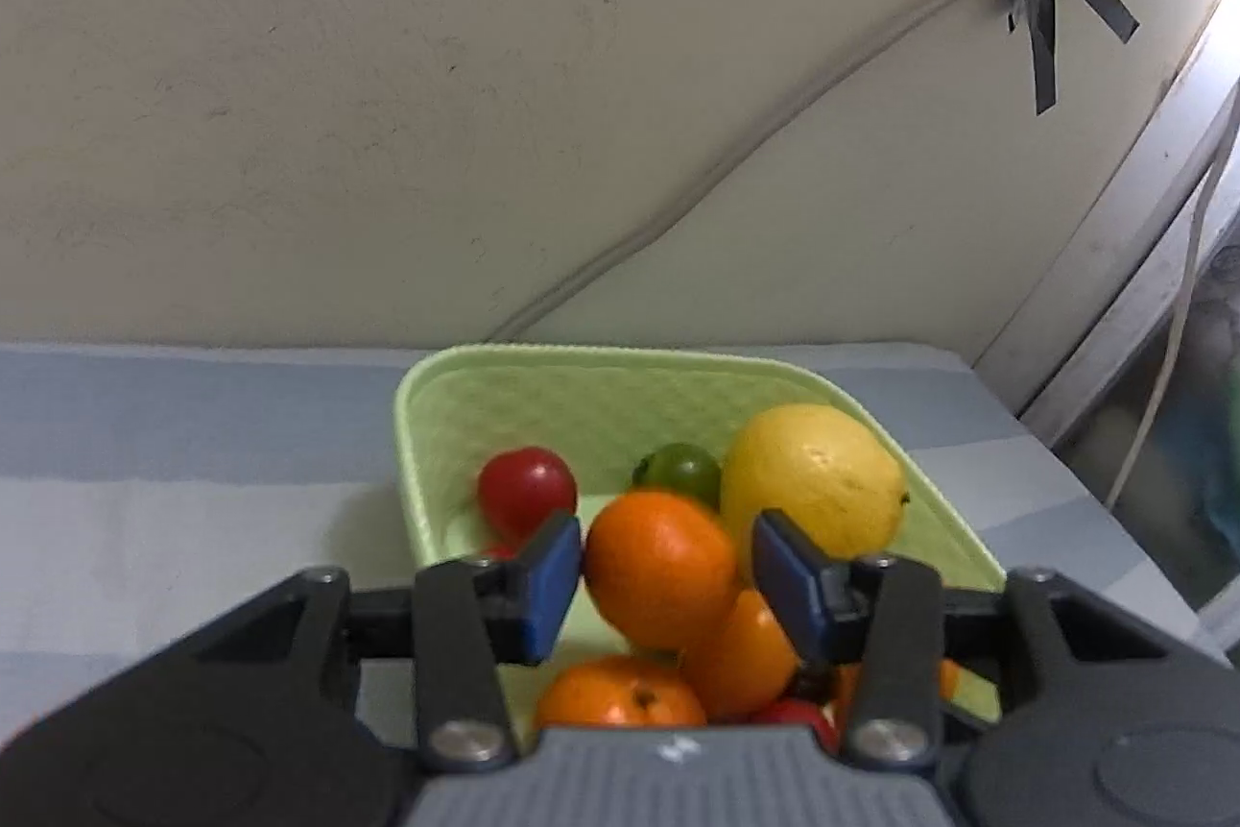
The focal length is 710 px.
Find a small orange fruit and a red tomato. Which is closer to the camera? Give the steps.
Small orange fruit: at (658, 565), depth ~ 13.5 cm
Red tomato: at (530, 482), depth ~ 20.0 cm
Compare the depths: 13.5 < 20.0
Closer to the camera: small orange fruit
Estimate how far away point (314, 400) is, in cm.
23.1
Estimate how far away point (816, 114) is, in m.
0.300
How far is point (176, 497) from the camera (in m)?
0.171
